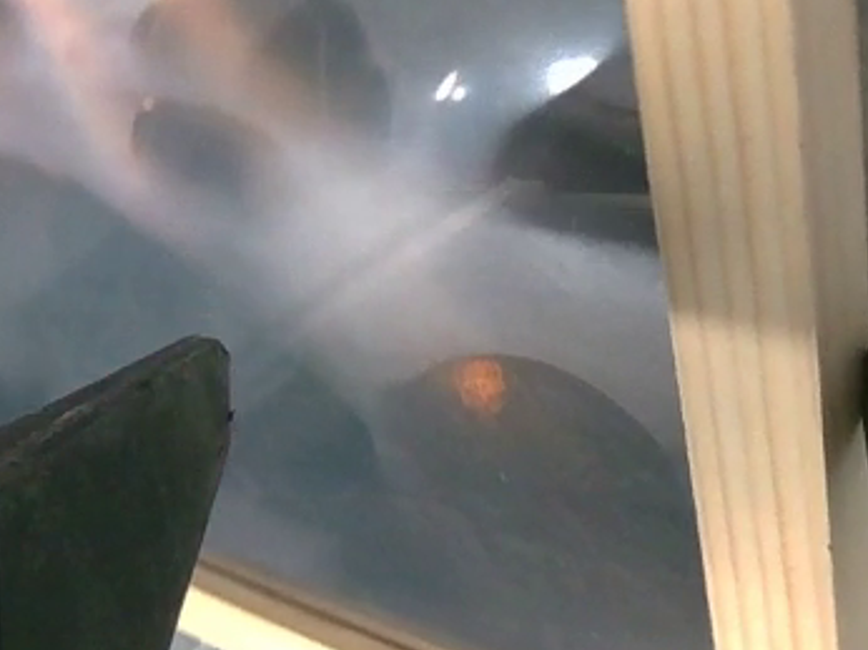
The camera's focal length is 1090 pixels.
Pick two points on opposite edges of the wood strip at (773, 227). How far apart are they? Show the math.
Real span ≈ 2.5 cm
Edges: (661, 234), (864, 223)
Span in the image = √((864 - 661)² + (234 - 223)²) = 203 px
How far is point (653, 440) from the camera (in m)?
0.175
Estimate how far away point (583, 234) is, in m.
0.163
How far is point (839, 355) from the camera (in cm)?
13.7
